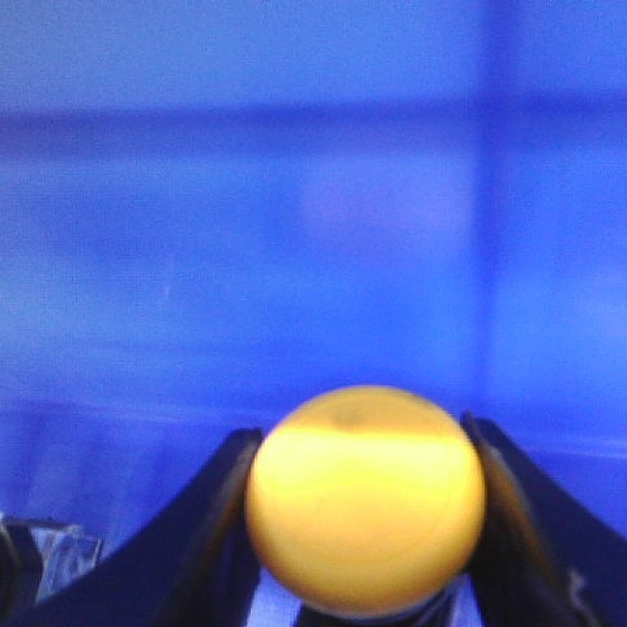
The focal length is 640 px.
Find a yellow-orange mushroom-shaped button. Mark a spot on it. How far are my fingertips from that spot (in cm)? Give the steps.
Where the fingertips would meet: pixel (366, 475), depth ≈ 11.7 cm
Yellow-orange mushroom-shaped button: pixel (367, 483), depth ≈ 9.3 cm
Forward = object depth − fingertip depth = 9.3 − 11.7 = -2.4 cm
Right of the fingertips ≈ 0.0 cm
Down from the fingertips ≈ -0.5 cm
Total distance = √(forward² + right² + down²) = √((-2.4)² + 0.0² + (-0.5)²) = 2.5 cm
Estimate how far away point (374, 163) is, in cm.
8.8
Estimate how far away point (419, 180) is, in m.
0.090
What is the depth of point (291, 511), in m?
0.091
